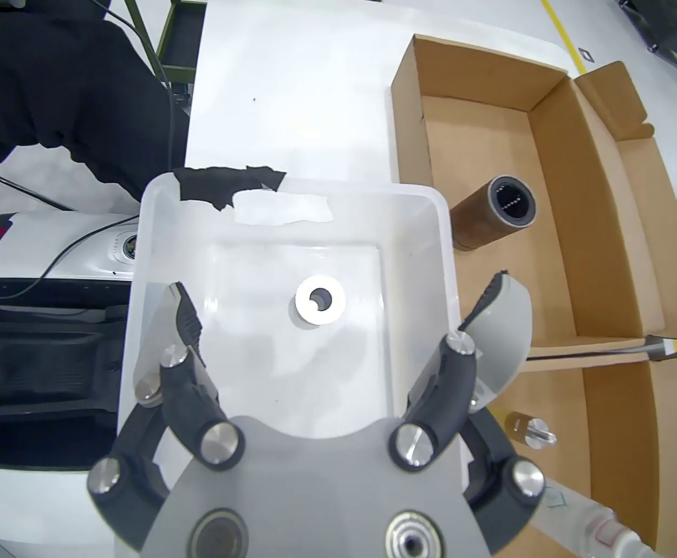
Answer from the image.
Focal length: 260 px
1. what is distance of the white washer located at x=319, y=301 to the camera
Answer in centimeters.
20.5 centimeters
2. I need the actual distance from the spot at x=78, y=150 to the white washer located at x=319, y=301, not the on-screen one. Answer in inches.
15.3 inches
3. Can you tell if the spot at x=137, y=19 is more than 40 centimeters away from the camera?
yes
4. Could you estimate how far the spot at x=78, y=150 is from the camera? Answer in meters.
0.297 meters
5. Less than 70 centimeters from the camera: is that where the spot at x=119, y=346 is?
yes
